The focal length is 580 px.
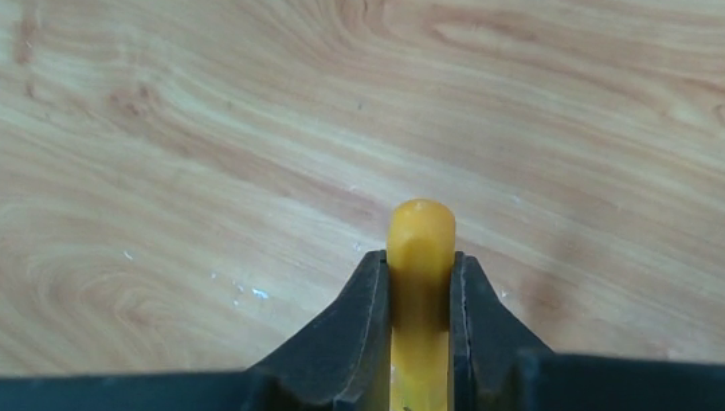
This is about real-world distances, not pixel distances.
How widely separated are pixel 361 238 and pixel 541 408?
230mm

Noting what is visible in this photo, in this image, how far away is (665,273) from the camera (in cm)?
21.7

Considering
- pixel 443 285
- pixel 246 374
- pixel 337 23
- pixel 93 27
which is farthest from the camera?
pixel 93 27

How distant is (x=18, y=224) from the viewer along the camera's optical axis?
33.7cm

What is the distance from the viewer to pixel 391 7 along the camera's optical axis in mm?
267

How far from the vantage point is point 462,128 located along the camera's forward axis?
25.1 centimetres

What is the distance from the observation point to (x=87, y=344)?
12.31 inches

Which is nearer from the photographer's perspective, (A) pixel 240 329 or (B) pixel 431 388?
(B) pixel 431 388

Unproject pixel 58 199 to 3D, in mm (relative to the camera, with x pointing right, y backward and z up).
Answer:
(-164, -328, 3)

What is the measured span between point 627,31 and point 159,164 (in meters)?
0.233

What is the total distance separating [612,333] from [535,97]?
0.103m

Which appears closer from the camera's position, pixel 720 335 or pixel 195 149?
pixel 720 335

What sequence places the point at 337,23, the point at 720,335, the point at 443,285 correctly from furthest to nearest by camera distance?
1. the point at 337,23
2. the point at 720,335
3. the point at 443,285

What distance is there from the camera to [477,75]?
0.250 metres

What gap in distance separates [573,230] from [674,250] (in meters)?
0.039

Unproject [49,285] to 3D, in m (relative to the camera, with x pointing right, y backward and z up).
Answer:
(-0.167, -0.325, -0.043)

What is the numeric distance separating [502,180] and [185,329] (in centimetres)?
17.0

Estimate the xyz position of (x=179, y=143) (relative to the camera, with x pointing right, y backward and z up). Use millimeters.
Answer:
(-92, -303, 32)

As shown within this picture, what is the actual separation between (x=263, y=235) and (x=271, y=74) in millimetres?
79

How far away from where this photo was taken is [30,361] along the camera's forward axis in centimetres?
32.6

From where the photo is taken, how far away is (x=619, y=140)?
0.744 feet

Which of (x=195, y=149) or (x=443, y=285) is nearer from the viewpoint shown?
(x=443, y=285)

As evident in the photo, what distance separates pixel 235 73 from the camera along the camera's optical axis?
0.966 ft
